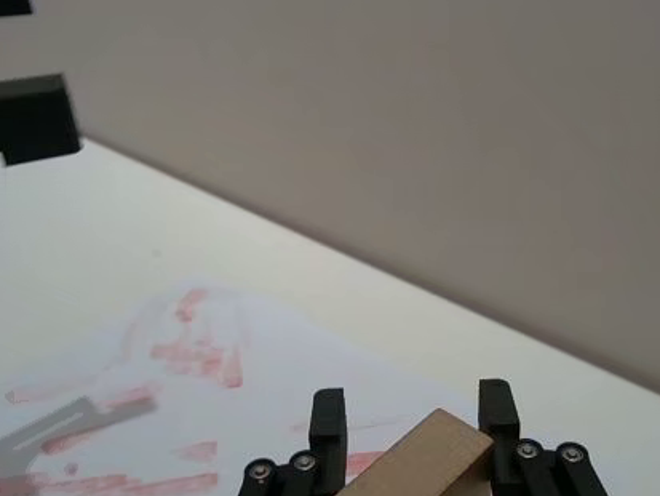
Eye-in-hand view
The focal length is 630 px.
Question: How far off is the point seen at (405, 488) from whoever took this picture?
Answer: Looks like 141 mm.

Question: Roughly how far is the surface at (66, 415) from the surface at (339, 399) in the actual scene?
Answer: Around 226 mm, point to point.

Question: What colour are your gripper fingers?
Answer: Black

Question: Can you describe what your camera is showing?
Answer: My gripper is at a light-coloured block over a white surface with reddish smears, with a plain greyish wall behind it.

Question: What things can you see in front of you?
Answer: Gripper fingers, a block, a marked surface, a wall

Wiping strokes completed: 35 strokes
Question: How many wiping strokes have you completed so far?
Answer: I have completed 35 wiping strokes.

Question: Quick check: how far is the surface at (544, 245) from the point seen at (405, 488)?
Answer: Roughly 262 mm in a straight line.

